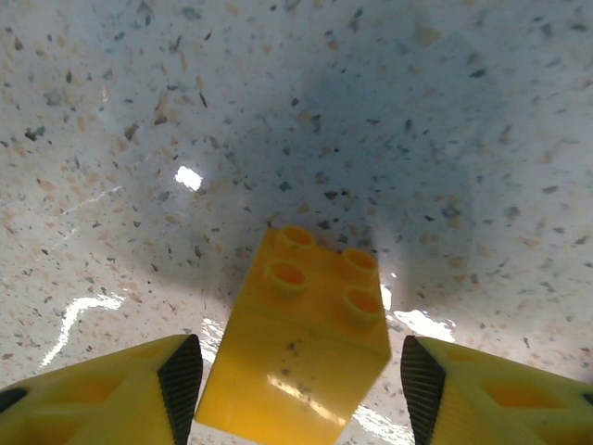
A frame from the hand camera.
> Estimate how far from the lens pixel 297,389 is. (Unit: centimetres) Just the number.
7.2
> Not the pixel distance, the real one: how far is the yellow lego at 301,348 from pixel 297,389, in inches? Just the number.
0.4
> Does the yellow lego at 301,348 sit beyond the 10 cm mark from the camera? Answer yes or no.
No.
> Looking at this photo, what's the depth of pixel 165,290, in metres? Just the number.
0.107
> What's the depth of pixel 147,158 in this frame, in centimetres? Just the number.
9.0
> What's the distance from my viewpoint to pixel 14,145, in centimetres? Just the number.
9.3
